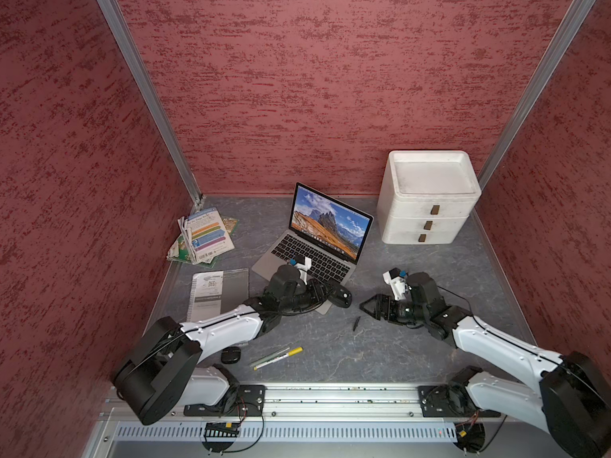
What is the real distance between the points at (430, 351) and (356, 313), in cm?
23.6
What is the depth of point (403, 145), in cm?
107.3
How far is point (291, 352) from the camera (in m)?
0.820
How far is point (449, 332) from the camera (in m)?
0.604
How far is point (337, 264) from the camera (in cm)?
101.2
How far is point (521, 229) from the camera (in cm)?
97.6
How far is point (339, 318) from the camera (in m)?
0.897
